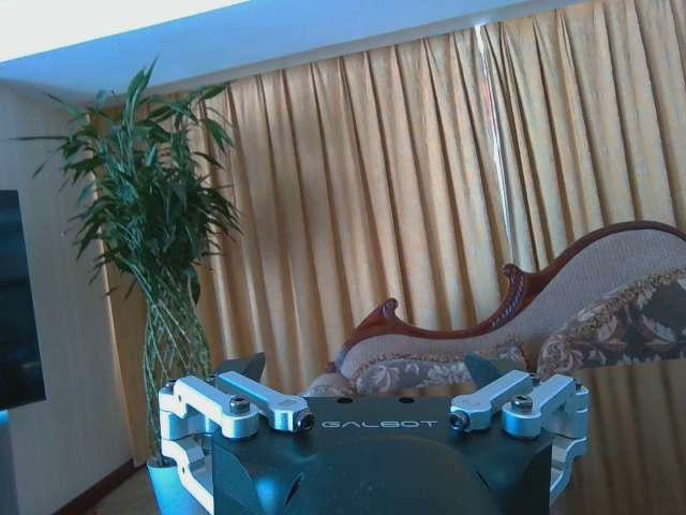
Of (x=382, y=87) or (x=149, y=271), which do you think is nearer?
(x=149, y=271)

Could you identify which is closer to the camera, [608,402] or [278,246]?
[608,402]

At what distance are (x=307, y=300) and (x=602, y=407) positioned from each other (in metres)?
2.10

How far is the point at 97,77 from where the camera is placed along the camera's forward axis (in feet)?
7.30

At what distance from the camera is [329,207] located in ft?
8.38

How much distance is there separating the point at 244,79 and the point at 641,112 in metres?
2.32

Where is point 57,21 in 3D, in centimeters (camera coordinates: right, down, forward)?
(-129.7, -108.9, 188.8)

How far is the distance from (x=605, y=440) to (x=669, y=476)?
0.08 metres

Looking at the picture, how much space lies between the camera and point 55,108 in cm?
247.9

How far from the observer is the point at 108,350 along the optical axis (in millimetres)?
2632

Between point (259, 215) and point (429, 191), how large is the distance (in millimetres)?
1033

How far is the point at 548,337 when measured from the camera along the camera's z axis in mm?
1739

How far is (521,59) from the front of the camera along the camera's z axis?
243.3 cm

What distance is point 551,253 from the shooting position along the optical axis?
2365 mm

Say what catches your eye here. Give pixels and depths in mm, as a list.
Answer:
- potted plant (160,247): 1869 mm
- curtains (429,182): 2465 mm

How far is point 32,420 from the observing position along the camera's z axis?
2061mm

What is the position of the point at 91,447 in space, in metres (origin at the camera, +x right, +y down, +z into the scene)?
(-1.440, 1.049, 2.378)
